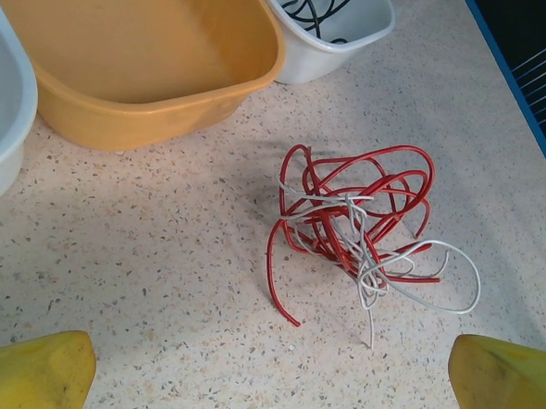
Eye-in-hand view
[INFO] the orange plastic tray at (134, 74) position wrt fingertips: left: 0.098 metres / up: 0.050 metres / forward: 0.204 metres
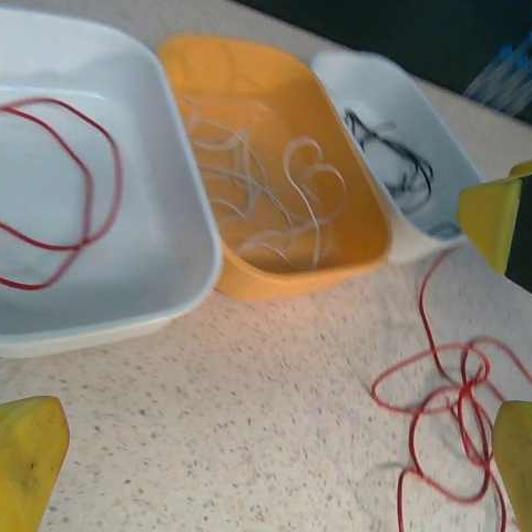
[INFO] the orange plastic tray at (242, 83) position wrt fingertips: left: 0.039 metres / up: 0.039 metres / forward: 0.399 metres
